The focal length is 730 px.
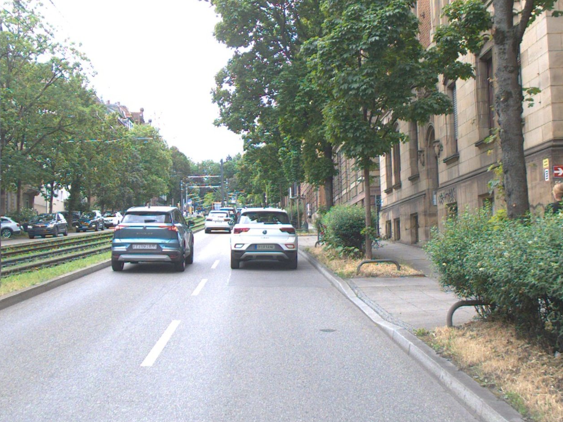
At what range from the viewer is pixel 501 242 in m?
6.01

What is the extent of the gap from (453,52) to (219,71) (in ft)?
33.7

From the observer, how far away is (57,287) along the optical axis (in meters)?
14.1

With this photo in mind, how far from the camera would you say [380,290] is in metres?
13.3

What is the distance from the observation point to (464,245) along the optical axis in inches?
291

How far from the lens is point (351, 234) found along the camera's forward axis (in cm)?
1697

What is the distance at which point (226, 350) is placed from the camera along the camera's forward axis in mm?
8052

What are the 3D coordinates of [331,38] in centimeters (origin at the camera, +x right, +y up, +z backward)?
(102, 341, -1502)

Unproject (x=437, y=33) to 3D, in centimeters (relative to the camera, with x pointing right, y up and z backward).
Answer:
(347, 379, -1624)

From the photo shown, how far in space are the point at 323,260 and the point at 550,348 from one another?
43.0 ft

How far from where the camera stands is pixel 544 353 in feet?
20.5

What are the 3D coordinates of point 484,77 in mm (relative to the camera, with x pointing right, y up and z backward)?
(4880, 3068, -17499)

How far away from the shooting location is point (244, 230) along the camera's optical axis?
18228 millimetres

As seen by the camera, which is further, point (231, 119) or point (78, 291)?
point (231, 119)

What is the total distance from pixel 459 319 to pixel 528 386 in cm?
397

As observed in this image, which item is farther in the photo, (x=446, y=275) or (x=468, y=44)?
(x=468, y=44)

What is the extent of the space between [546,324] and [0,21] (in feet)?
37.7

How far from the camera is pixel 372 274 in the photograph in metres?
14.8

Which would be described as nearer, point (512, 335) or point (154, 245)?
point (512, 335)

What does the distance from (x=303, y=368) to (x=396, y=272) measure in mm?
7925

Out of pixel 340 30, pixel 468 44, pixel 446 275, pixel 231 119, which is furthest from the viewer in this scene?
pixel 231 119

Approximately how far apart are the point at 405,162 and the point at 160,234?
11938mm

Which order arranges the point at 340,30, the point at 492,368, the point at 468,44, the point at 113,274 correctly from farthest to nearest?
the point at 113,274 → the point at 468,44 → the point at 340,30 → the point at 492,368
